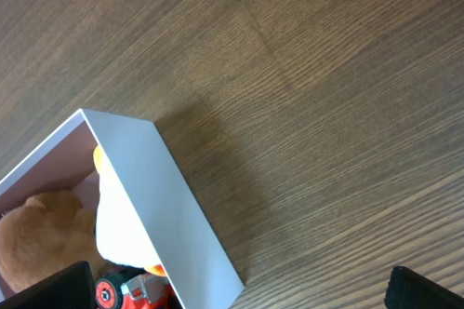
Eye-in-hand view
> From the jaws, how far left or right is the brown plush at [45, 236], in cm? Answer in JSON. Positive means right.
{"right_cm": -18.9}
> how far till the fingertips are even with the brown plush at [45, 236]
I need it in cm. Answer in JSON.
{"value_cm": 15.5}
